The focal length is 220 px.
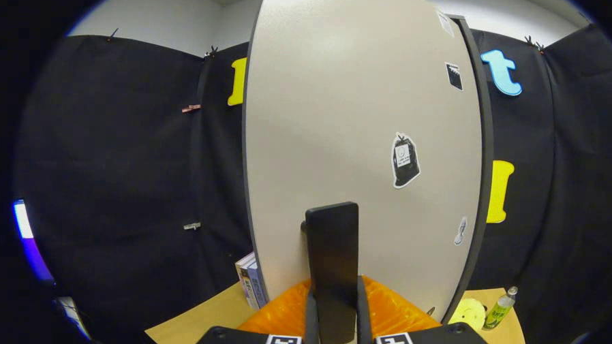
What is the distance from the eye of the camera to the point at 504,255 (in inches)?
23.25

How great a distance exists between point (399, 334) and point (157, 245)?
115.1cm

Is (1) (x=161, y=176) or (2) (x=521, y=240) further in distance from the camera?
(1) (x=161, y=176)

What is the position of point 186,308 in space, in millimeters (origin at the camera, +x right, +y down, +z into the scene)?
(-712, 833, 879)

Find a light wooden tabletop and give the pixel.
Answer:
[198, 332]

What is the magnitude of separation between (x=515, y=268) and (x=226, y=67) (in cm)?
177.8

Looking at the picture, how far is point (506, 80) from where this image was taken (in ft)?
1.771

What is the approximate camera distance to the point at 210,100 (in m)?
1.017

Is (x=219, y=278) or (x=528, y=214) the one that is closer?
(x=528, y=214)

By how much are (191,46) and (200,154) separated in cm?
76.1

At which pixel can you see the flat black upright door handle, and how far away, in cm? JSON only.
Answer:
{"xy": [332, 263], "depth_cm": 10.9}

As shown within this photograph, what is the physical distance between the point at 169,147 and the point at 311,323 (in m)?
1.127

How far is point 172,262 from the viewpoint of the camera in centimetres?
90.0

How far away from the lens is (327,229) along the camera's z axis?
0.108m

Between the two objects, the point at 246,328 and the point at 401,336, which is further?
the point at 246,328

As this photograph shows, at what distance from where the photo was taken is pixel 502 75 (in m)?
0.543

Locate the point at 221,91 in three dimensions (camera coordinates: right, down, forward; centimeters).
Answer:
(-43.3, -45.6, 99.2)

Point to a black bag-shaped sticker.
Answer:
[405, 160]

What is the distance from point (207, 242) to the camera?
3.526 ft

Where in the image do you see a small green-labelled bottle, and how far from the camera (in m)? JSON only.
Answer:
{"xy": [501, 311], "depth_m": 0.257}

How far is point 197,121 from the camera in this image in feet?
3.404
